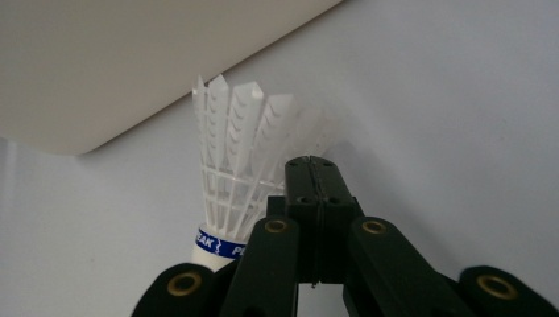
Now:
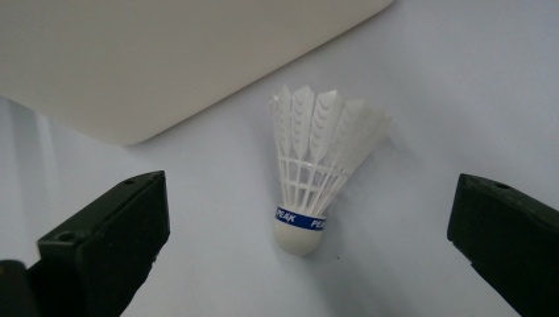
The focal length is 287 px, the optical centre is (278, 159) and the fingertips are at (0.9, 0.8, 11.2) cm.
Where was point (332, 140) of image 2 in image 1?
[254, 146]
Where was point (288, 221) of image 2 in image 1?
[205, 246]
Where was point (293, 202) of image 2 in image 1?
[214, 223]
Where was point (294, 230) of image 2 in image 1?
[211, 258]
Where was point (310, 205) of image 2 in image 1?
[233, 227]
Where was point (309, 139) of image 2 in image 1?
[225, 144]
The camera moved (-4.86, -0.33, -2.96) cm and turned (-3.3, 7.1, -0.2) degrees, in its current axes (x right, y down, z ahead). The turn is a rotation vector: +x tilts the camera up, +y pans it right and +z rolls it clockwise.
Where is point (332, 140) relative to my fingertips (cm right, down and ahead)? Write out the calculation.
Same point in image 1: (254, 146)
Lens distortion: small
Corrected for the turn = (254, 146) rotated by (3.3, -7.1, 0.2) degrees = (218, 129)
Shift in x = 218 - 332 = -114 px
Pixels from centre = 218 - 278 = -60 px
Depth = (focal length · move right - pixels from centre · move ahead) / shift = (287 · (-4.86) - (-60) · (-2.96)) / (-114) = (-1394.82 - 177.6) / (-114) = -1572.42 / (-114) = 13.8 cm
Right of the camera = (x - centre x) · depth / focal length = (332 - 278) · 13.8 / 287 = 2.6 cm
Down from the camera = (y - centre y) · depth / focal length = (140 - 159) · 13.8 / 287 = -0.9 cm
From the fingertips = (right, down, depth) - fingertips = (2.6, -0.9, 13.8) - (0.9, 0.8, 11.2) = (1.7, -1.7, 2.6) cm
Between the fingers? no
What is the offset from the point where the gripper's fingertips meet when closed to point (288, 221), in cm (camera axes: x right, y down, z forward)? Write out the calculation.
Same point in image 1: (205, 246)
Lens distortion: small
Corrected for the turn = (205, 246) rotated by (3.3, -7.1, 0.2) degrees = (167, 231)
Shift in x = 167 - 288 = -121 px
Pixels from centre = 167 - 278 = -111 px
Depth = (focal length · move right - pixels from centre · move ahead) / shift = (287 · (-4.86) - (-111) · (-2.96)) / (-121) = (-1394.82 - 328.56) / (-121) = -1723.38 / (-121) = 14.2 cm
Right of the camera = (x - centre x) · depth / focal length = (288 - 278) · 14.2 / 287 = 0.5 cm
Down from the camera = (y - centre y) · depth / focal length = (221 - 159) · 14.2 / 287 = 3.1 cm
From the fingertips = (right, down, depth) - fingertips = (0.5, 3.1, 14.2) - (0.9, 0.8, 11.2) = (-0.4, 2.3, 3.0) cm
Between the fingers? no
